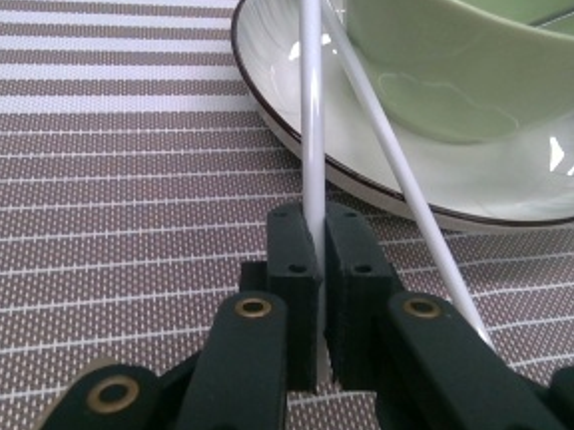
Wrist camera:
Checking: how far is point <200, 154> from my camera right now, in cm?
17.6 cm
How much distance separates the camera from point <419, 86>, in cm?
16.2 cm
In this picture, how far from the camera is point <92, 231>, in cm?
14.5 cm
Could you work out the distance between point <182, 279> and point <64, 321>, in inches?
1.5 in
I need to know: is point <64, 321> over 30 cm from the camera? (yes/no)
no
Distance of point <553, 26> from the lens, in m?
0.198 m
